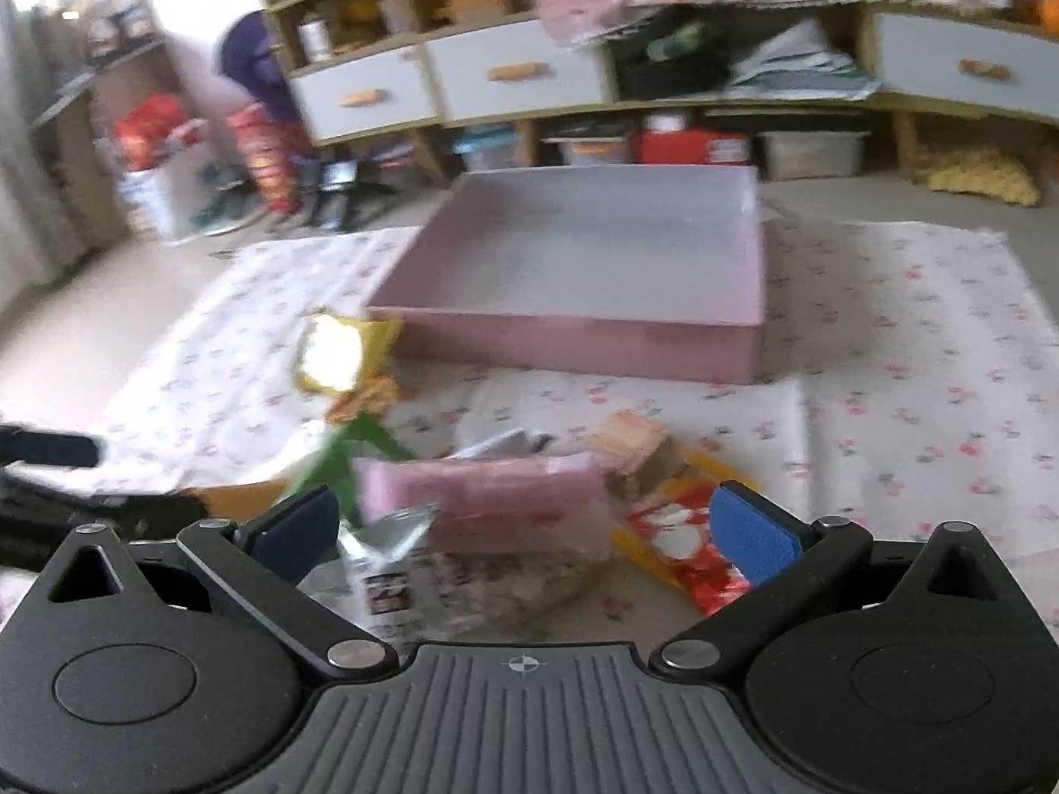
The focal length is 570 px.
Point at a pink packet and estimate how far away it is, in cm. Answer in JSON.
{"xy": [509, 504], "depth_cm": 22.4}
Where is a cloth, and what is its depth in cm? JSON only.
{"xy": [921, 394], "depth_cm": 27.6}
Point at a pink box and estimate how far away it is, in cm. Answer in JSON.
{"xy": [607, 269], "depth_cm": 44.9}
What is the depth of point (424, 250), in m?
0.450
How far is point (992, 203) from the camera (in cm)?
87.6
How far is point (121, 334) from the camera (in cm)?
158.5
